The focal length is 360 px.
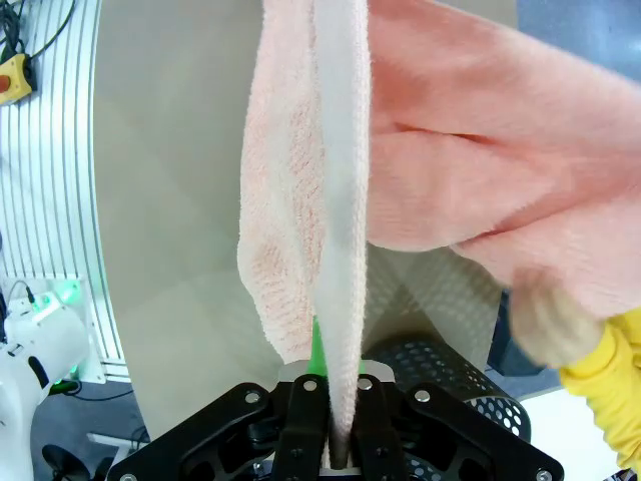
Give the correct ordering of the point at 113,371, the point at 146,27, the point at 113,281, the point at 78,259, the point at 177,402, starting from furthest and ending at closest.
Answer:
1. the point at 113,371
2. the point at 78,259
3. the point at 177,402
4. the point at 113,281
5. the point at 146,27

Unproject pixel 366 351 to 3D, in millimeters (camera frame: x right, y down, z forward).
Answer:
(66, 156, 523)

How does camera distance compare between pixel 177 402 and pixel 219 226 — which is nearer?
pixel 219 226

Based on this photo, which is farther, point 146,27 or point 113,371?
point 113,371

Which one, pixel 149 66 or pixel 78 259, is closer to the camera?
pixel 149 66

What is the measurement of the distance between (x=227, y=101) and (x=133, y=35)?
169mm

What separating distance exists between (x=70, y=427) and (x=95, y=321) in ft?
5.801

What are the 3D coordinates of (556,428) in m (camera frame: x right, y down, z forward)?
(0.561, 0.434, 0.657)

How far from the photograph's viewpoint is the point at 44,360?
18.55 inches

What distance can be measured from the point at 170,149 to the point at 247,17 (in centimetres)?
19.6

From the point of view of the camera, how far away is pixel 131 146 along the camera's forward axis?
0.416 meters

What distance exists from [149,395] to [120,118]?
0.429 meters

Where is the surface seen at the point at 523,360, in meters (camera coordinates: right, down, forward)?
(0.740, 0.416, 1.142)

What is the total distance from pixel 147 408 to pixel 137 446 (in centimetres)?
158.6

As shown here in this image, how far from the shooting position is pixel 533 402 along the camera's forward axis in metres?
0.614

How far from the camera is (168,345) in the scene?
49.5cm

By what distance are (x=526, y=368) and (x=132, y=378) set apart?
1280 millimetres

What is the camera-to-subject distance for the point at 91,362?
633 millimetres

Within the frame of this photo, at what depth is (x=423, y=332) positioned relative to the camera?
0.526 meters

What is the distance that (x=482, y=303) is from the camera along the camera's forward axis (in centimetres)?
52.6

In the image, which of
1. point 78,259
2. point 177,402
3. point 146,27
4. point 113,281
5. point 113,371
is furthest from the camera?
point 113,371

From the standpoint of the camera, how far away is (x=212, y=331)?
49.5 cm

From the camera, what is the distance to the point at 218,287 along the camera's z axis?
47.8 cm
